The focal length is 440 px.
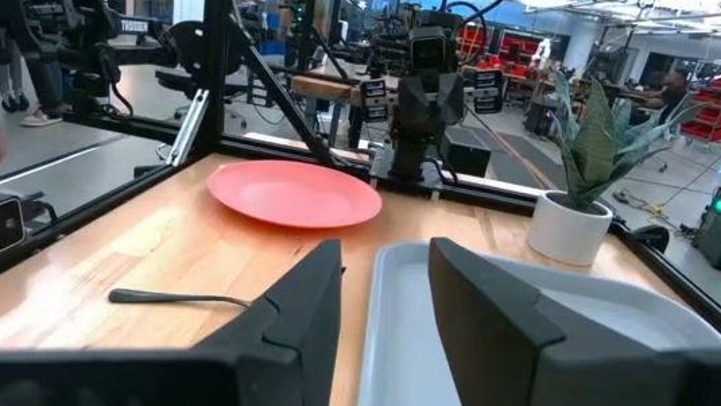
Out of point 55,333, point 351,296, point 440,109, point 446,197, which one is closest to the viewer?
point 55,333

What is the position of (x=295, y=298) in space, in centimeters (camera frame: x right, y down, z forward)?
(-1.1, 1.6, 7.4)

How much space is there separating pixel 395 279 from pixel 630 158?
33.6 centimetres

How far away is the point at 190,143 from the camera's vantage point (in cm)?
70.3

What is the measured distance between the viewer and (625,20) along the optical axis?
170.89 inches

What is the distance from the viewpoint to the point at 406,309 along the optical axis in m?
0.423

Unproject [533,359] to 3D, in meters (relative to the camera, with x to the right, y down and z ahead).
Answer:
(0.024, 0.022, 0.063)

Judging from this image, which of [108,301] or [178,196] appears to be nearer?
[108,301]

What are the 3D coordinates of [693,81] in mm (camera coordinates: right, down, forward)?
(3228, -1179, 4251)

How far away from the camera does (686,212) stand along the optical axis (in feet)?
11.416

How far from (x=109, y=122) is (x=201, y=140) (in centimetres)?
20.5

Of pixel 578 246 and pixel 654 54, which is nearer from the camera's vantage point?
pixel 578 246

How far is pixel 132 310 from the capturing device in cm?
34.3

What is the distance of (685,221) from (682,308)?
3498mm

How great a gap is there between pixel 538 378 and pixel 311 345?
0.033m

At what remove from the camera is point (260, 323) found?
65 mm

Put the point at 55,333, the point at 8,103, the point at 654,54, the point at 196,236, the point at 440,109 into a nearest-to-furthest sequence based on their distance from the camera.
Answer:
the point at 55,333 → the point at 196,236 → the point at 440,109 → the point at 8,103 → the point at 654,54

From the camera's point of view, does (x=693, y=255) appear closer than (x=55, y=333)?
No

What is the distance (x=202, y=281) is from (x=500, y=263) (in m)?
0.335

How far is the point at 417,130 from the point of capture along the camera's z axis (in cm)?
72.8

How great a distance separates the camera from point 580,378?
0.053 meters

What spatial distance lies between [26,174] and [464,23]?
2732mm

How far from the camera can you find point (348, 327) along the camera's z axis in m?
0.382
